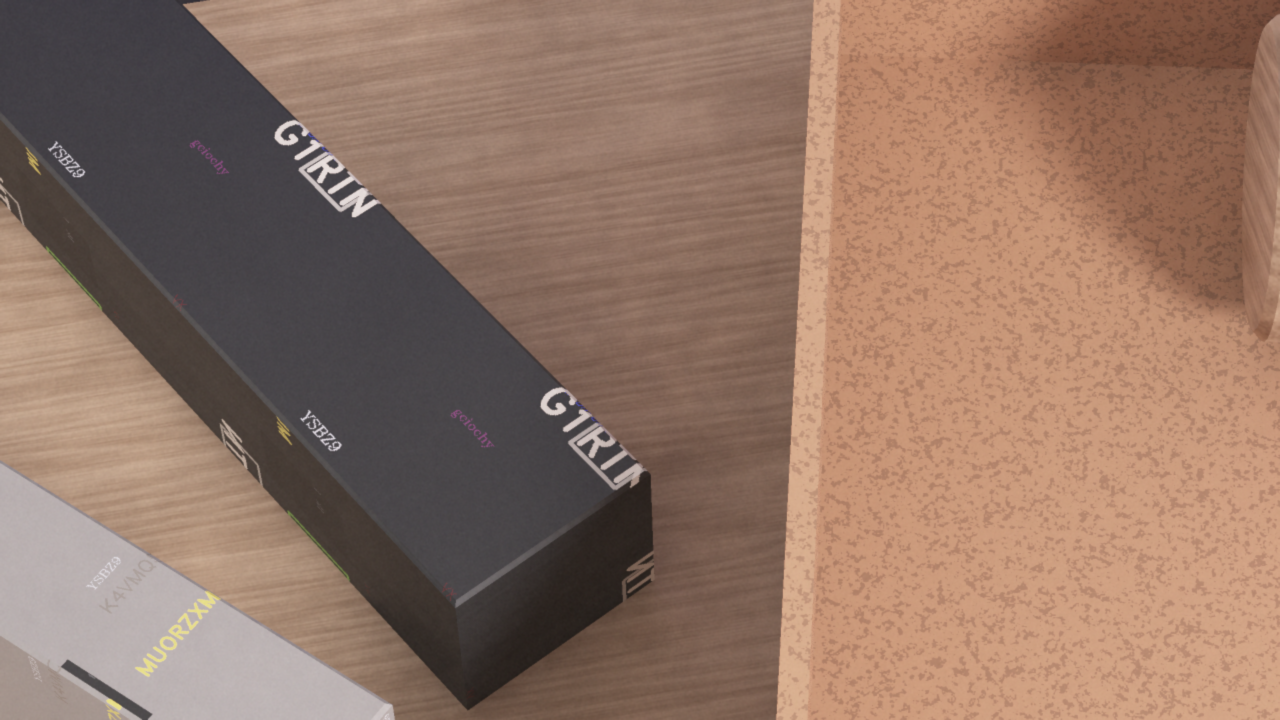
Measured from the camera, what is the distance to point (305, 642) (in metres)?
0.66

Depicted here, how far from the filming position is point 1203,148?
2.372 ft

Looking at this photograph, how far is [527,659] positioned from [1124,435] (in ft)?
0.40

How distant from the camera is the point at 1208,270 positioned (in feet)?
2.31

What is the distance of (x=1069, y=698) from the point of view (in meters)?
0.65

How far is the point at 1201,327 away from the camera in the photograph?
0.70 metres

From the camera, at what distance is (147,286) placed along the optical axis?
0.67 meters

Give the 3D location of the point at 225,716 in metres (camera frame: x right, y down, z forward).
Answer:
(-0.067, 0.057, 0.573)

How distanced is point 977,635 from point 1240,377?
7.9cm

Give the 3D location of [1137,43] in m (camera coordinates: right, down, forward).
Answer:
(0.102, -0.065, 0.731)

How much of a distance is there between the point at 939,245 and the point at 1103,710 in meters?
0.11

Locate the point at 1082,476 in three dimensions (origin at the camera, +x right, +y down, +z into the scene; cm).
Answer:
(8.4, 2.2, 67.7)

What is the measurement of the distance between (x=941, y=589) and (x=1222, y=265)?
0.313 feet

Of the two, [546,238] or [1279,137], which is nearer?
[1279,137]

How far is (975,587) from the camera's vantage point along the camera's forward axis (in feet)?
2.17

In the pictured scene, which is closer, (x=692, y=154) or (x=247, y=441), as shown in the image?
(x=247, y=441)

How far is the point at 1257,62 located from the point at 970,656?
0.13 metres

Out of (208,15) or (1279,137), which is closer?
(1279,137)

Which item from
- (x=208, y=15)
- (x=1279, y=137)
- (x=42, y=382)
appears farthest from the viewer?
(x=208, y=15)

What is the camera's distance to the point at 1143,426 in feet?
2.24

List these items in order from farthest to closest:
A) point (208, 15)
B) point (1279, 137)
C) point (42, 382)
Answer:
point (208, 15), point (42, 382), point (1279, 137)

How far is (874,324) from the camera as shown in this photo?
0.70 meters

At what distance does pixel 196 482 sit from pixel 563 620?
0.08m
